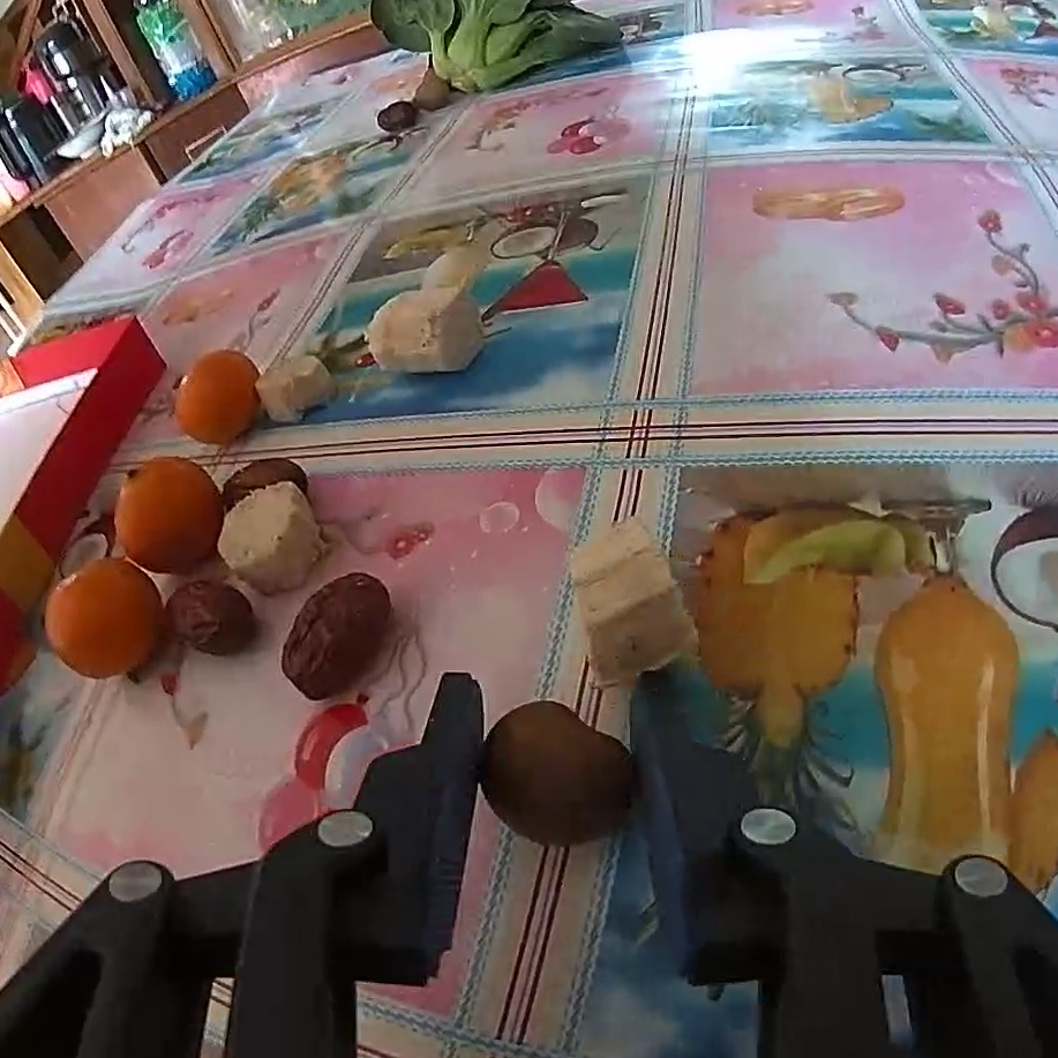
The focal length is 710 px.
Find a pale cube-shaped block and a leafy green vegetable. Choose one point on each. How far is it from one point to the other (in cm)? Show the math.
Pale cube-shaped block: at (628, 613), depth ≈ 11.6 cm
Leafy green vegetable: at (489, 19), depth ≈ 36.7 cm
Gap across the image ≈ 32.8 cm
Depth gap = 36.7 - 11.6 = 25.1 cm
Straight-line distance = √(gap across the image² + depth gap²) = √(32.8² + 25.1²) = 41.3 cm
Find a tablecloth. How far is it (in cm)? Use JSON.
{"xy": [910, 307], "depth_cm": 17.6}
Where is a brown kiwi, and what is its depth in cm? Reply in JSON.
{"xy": [558, 774], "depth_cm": 10.6}
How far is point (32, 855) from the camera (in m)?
0.139
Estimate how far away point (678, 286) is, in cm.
20.8
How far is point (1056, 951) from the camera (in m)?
0.051
